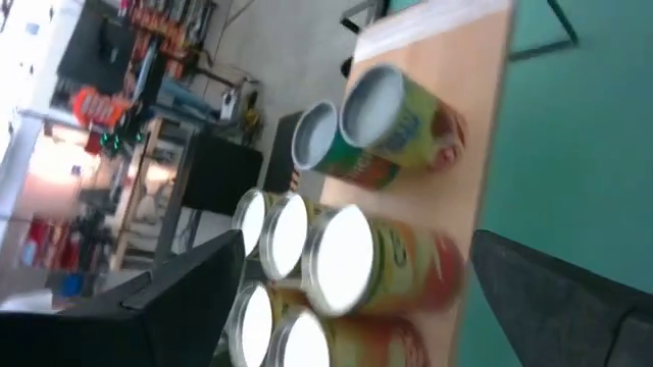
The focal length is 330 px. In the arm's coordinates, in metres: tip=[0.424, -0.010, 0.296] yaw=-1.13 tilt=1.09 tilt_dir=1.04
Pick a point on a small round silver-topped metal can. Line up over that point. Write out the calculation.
Small round silver-topped metal can: pixel (257, 202)
Spot straight below the gripper: (594, 312)
Gap right in the picture: about -0.184 m
Gap up in the picture: about 0.097 m
Picture right, in the arm's axes = (cos(yaw), sin(yaw)) = (cos(-1.13), sin(-1.13)) = (0.427, -0.904)
Picture up, in the arm's axes = (-sin(yaw), cos(yaw)) = (0.904, 0.427)
Move = gap right * picture right + gap up * picture up = -0.184 * (0.427, -0.904) + 0.097 * (0.904, 0.427) = (0.009, 0.208) m
New position = tip + move = (0.424, -0.010) + (0.009, 0.208) = (0.433, 0.198) m
Distance to move = sqrt(0.009^2 + 0.208^2) = 0.208 m
Lined up already (within 0.02 m)? 0.208 >= 0.02, so no
